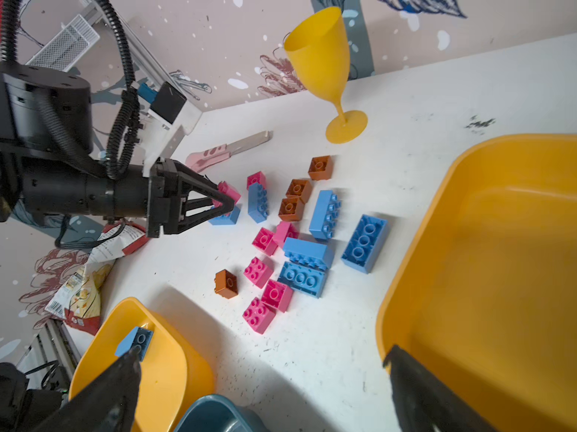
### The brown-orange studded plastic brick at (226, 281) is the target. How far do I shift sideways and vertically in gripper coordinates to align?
left by 5.7 centimetres, down by 16.6 centimetres

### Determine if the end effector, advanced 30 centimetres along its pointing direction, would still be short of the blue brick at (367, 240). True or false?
false

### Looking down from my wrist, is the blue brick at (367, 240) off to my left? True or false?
false

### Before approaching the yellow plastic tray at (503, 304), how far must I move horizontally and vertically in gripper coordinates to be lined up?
right by 21.8 centimetres, down by 8.0 centimetres

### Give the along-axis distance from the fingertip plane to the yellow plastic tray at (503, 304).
10.6 centimetres

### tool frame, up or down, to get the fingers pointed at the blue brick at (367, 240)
down

